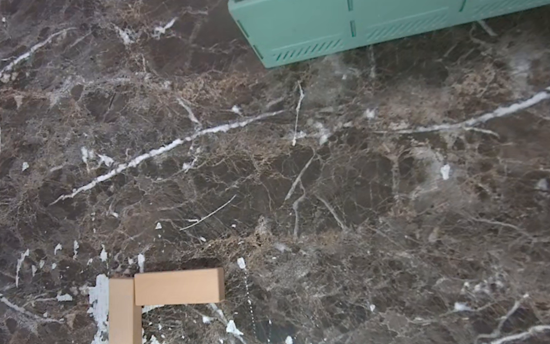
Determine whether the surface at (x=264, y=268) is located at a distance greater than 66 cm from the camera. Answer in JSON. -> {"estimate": false}
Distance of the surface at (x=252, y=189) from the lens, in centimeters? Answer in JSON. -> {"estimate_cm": 34.3}
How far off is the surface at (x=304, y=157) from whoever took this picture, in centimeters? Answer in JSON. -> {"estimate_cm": 33.4}
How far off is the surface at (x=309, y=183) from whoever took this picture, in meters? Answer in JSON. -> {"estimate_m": 0.329}
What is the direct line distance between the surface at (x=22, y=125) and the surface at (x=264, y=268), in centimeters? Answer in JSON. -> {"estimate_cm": 33.3}
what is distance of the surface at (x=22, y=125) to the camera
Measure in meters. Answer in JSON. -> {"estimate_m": 0.432}
